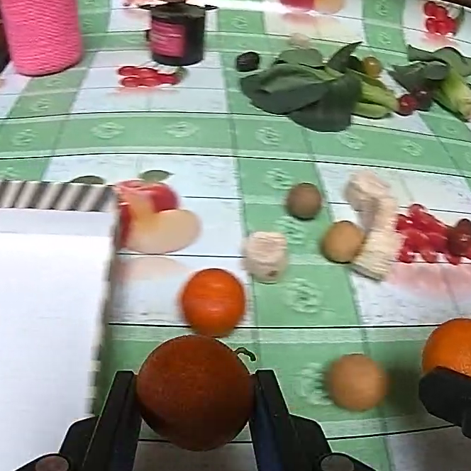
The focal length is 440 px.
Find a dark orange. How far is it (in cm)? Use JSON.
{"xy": [194, 391], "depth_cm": 10.2}
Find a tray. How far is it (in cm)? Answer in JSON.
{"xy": [101, 301], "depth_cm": 18.4}
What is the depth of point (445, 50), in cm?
40.2
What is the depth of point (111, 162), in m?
0.30
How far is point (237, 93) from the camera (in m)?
0.37
